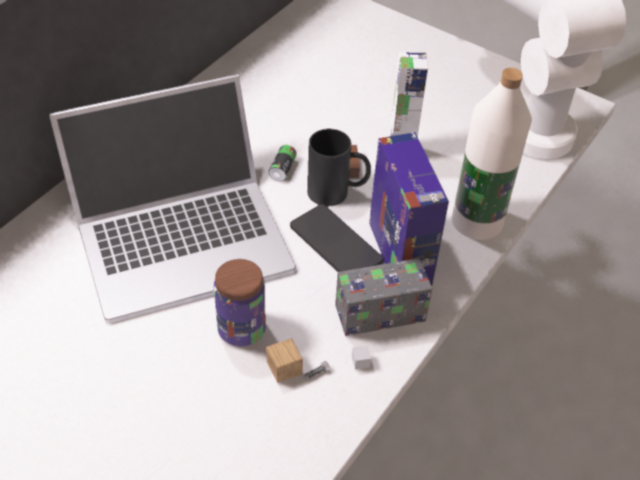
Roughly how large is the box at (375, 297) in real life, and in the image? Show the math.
Physical size ≈ 14.9 cm
Edges: (335, 305), (431, 288)
Size in pixels = sqrt((431 - 335)^2 + (305 - 288)^2) = 97 px
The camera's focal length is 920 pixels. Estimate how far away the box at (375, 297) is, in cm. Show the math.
Depth = focal length * physical size / size in pixels = 920 * 14.9 / 97 = 141.3 cm
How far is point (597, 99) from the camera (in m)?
1.775
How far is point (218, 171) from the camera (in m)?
1.546
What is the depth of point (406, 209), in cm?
131.4
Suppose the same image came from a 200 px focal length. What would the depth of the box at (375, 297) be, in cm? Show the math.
Depth = focal length * physical size / size in pixels = 200 * 14.9 / 97 = 30.7 cm
